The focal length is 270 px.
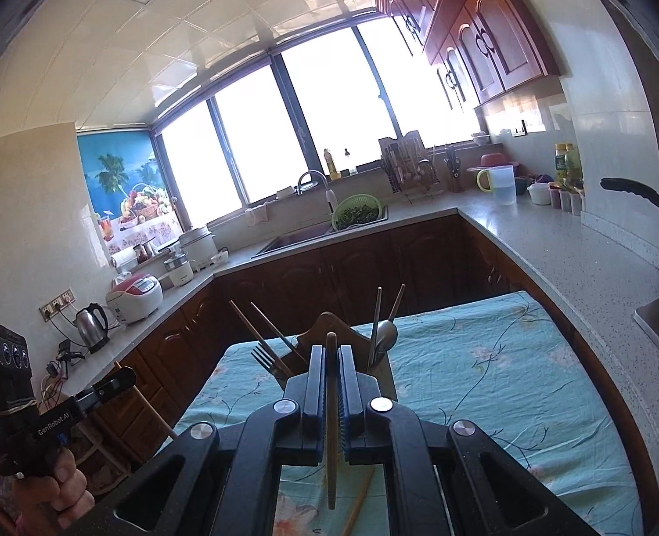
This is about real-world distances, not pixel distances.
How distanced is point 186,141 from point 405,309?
7.469 ft

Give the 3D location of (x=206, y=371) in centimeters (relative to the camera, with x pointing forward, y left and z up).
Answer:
(130.3, 67.9, -56.0)

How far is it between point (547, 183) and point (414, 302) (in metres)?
0.902

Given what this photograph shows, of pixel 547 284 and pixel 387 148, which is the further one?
pixel 387 148

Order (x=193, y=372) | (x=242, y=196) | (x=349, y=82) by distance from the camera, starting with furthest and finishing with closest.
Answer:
(x=242, y=196) > (x=349, y=82) > (x=193, y=372)

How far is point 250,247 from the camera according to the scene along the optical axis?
1.895 metres

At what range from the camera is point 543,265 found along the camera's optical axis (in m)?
0.462

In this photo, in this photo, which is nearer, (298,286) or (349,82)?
(298,286)

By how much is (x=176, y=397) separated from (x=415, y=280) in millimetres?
1337

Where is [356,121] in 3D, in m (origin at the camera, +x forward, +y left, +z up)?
(1.739, -0.192, 1.056)

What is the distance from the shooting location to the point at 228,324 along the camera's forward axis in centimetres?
158.9

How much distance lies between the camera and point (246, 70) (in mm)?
1668

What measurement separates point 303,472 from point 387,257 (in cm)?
111.6

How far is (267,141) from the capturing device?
192.7 centimetres

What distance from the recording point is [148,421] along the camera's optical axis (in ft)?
2.790

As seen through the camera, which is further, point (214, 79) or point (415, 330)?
point (214, 79)

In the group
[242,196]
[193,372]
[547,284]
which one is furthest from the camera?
[242,196]

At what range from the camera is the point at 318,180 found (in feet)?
6.028

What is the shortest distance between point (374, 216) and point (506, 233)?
0.853 meters

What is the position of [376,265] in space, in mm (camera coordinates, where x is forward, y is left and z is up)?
(1341, -235, 15)

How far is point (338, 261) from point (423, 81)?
145.3 centimetres

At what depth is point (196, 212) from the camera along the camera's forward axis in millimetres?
2259

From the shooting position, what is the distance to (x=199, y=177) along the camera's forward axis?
2125 mm
